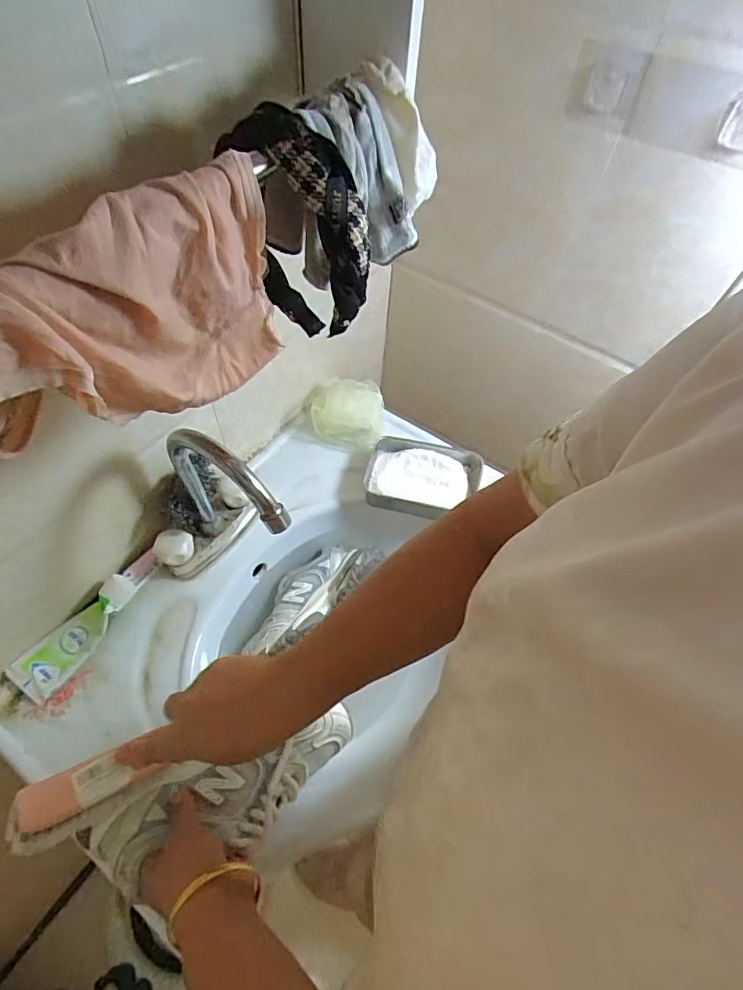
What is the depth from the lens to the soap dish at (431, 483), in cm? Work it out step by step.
Edge pixels: (366, 466), (478, 490)
Real size across the line of sight ≈ 15.5 cm
Size in pixels = √((478 − 366)² + (490 − 466)²) = 115 px
Focal length ≈ 510 px
Distance from the camera = focal length × real size ÷ size in pixels = 510 × 15.5 ÷ 115 = 68.7 cm
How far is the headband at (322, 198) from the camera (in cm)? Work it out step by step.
Edge pixels: (260, 103), (345, 330)
Real size across the line of sight ≈ 18.5 cm
Size in pixels = √((345 − 260)² + (330 − 103)²) = 242 px
Distance from the camera = focal length × real size ÷ size in pixels = 510 × 18.5 ÷ 242 = 39.0 cm
